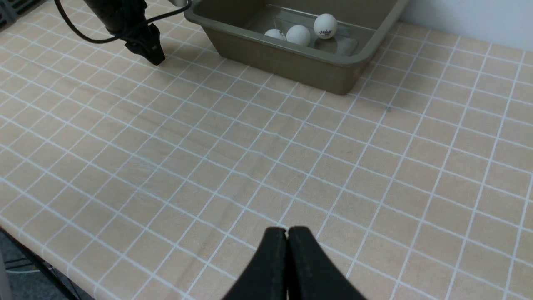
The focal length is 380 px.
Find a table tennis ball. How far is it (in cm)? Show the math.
Position in the image: (325, 26)
Opposite edges: (313, 26), (337, 26)
Size in pixels = 337 − 313 = 24 px
Real size ≈ 3.9 cm
Depth = focal length × real size ÷ size in pixels = 380 × 3.9 ÷ 24 = 61.8 cm
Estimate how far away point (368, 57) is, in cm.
48.0
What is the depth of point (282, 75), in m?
0.597
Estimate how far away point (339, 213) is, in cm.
44.8
